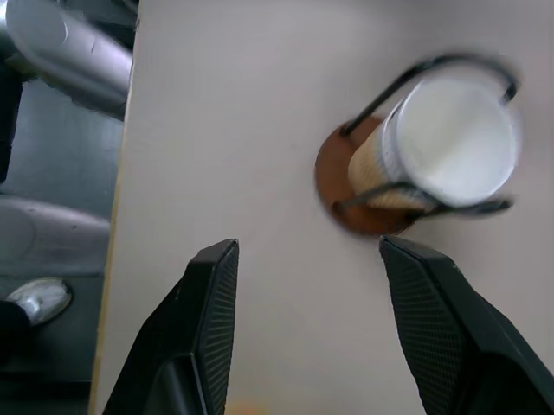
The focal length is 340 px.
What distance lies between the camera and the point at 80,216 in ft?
1.42

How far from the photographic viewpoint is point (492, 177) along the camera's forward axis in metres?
0.20

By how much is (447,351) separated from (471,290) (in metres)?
0.01

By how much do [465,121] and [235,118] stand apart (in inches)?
6.66

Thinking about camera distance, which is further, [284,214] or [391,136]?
[284,214]

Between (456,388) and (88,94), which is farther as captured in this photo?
(88,94)

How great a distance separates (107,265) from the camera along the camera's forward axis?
260 mm

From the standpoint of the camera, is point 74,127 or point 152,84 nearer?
point 152,84

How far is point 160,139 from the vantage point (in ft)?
0.89

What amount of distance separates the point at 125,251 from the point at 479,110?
26.1 cm

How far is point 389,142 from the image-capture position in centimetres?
20.5

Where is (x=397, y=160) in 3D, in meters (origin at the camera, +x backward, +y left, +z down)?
(-0.199, -0.073, -0.028)

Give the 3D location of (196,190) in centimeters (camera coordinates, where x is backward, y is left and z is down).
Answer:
(-27.3, 6.1, -1.4)

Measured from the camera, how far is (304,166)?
0.953ft

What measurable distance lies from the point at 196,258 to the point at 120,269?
0.20 m

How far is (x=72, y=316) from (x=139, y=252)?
2.437 ft

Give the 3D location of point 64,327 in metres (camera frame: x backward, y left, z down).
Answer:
(-0.838, 0.515, 0.297)

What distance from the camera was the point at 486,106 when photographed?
0.669 feet

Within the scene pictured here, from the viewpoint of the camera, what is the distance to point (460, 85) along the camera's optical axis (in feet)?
0.66

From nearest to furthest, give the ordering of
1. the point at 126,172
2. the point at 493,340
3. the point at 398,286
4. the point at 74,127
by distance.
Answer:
the point at 493,340
the point at 398,286
the point at 126,172
the point at 74,127

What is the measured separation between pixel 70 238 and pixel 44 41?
21.4 centimetres

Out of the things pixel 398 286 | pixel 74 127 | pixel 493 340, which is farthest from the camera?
pixel 74 127

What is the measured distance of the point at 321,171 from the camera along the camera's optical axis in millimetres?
286
